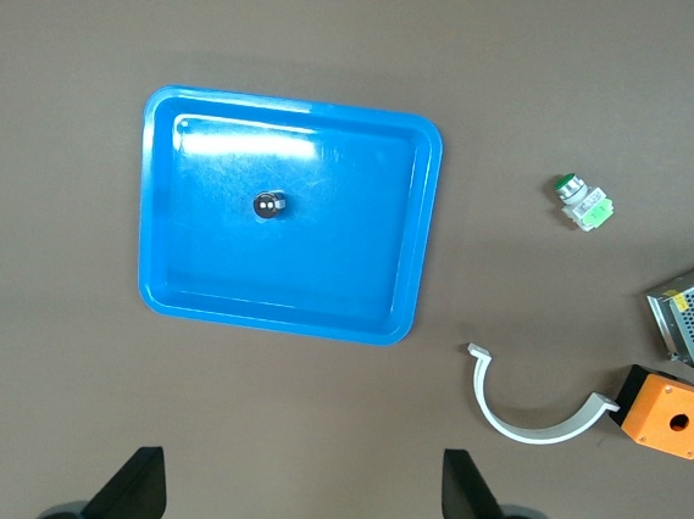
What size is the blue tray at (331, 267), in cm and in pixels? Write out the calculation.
Physical size ~ 33.2 cm
Opposite edges: (141, 197), (427, 233)
Size in the image = sqrt((427 - 141)**2 + (233 - 197)**2) = 288 px
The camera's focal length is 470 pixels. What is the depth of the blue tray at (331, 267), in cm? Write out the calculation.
Distance = focal length * physical size / size in the image = 470 * 33.2 / 288 = 54.2 cm
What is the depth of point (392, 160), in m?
0.545
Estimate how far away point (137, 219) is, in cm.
57.9
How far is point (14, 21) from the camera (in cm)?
53.3
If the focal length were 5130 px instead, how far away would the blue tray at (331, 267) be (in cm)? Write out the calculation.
Distance = focal length * physical size / size in the image = 5130 * 33.2 / 288 = 591.4 cm
